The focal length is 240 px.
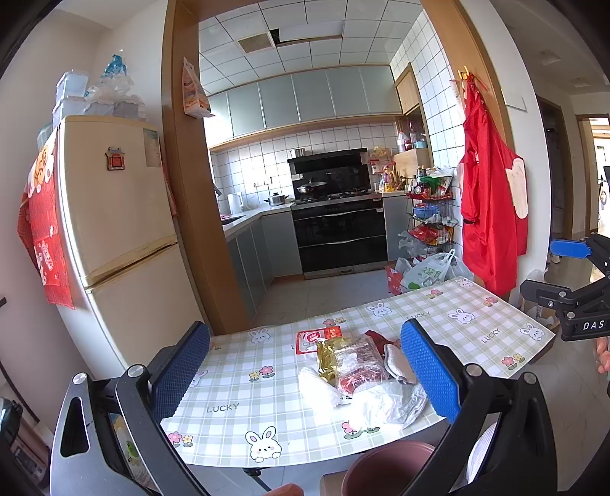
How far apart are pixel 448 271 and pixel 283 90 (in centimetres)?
234.8

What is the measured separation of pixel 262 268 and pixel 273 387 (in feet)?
5.293

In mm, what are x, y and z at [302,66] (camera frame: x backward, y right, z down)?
(-1904, -11, -1979)

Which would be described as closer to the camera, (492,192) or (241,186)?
(492,192)

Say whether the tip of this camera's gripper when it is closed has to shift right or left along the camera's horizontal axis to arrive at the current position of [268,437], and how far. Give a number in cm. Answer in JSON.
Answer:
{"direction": "left", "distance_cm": 7.9}

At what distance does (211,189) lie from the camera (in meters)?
1.104

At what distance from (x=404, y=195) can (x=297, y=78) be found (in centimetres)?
170.5

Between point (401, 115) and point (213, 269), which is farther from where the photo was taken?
point (401, 115)

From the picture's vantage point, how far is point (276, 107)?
7.098ft

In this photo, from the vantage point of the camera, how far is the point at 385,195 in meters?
2.122

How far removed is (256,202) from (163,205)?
208.0 centimetres

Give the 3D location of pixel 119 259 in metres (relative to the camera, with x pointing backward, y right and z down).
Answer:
(-0.544, -0.551, 0.017)

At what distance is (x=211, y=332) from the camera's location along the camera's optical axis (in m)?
1.022

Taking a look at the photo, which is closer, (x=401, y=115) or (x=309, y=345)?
(x=309, y=345)

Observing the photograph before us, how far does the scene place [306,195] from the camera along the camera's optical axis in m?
2.415

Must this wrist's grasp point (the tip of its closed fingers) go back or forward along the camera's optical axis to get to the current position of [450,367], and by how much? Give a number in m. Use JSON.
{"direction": "back", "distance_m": 0.063}

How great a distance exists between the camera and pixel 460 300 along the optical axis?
29.53 inches

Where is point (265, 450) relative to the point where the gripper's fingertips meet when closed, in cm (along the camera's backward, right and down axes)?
(-23.7, -8.2, 38.6)

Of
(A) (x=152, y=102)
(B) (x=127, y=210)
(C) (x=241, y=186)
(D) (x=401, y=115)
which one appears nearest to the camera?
(B) (x=127, y=210)

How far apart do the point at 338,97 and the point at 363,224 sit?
1.413 m

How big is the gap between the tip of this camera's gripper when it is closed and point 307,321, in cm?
76.9

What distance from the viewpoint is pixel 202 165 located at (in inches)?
39.92

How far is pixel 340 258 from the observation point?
239.5 centimetres

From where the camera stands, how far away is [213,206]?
1108 mm

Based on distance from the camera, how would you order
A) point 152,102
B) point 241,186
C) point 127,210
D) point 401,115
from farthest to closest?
1. point 241,186
2. point 401,115
3. point 152,102
4. point 127,210

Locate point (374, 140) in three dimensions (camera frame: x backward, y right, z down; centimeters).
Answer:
(-249.5, 85.7, -135.6)

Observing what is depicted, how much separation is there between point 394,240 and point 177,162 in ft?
6.634
